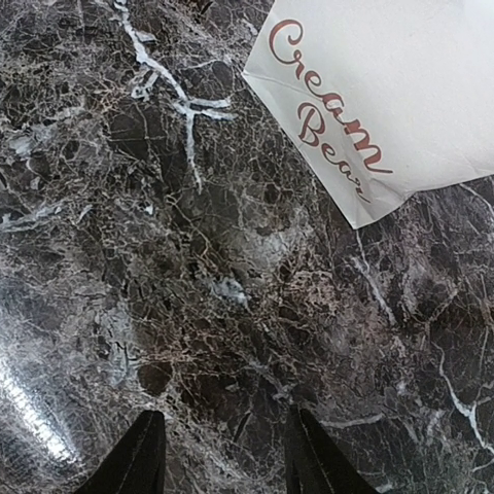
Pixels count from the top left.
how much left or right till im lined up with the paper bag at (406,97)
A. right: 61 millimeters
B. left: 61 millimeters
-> A
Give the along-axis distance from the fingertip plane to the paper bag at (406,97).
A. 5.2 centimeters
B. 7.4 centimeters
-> A
